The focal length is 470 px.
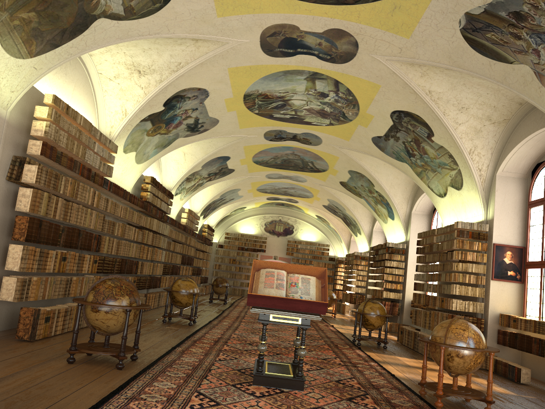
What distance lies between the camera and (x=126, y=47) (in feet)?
37.5

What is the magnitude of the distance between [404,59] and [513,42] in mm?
2820

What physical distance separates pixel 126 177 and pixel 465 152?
34.7ft

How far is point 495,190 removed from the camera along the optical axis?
1307cm

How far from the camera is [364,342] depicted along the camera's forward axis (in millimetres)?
15110

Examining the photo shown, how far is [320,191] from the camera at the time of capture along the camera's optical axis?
28758 mm

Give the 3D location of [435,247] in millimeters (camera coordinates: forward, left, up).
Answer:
(14571, -5037, -1048)

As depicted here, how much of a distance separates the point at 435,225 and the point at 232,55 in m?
12.3

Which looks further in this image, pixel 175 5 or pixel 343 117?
pixel 343 117

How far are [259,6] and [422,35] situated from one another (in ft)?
11.6

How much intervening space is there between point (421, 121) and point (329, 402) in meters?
9.28

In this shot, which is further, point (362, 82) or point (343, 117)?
point (343, 117)

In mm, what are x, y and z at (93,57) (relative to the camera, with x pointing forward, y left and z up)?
(11807, 4481, 3905)

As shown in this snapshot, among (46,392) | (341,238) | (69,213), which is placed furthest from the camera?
(341,238)

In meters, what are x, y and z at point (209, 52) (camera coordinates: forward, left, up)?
(11.88, 1.59, 4.05)

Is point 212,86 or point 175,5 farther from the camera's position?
point 212,86

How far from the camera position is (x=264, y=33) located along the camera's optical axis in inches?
443

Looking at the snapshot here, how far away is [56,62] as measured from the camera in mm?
9221

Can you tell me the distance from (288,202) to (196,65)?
24.2 m

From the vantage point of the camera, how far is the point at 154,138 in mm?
15486

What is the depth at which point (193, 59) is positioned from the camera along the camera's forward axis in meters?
12.1

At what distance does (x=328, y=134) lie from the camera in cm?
1818

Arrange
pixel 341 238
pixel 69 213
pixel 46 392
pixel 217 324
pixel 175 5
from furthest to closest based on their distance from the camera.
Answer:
1. pixel 341 238
2. pixel 217 324
3. pixel 69 213
4. pixel 175 5
5. pixel 46 392
